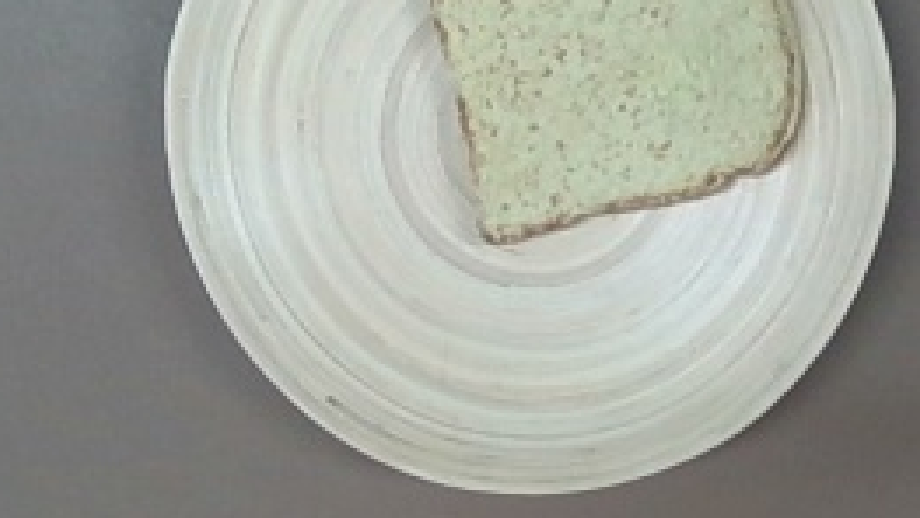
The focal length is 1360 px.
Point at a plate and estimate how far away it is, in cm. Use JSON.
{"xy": [585, 358], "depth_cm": 60.1}
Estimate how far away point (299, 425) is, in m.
0.63
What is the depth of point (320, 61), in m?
0.58
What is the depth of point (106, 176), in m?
0.61
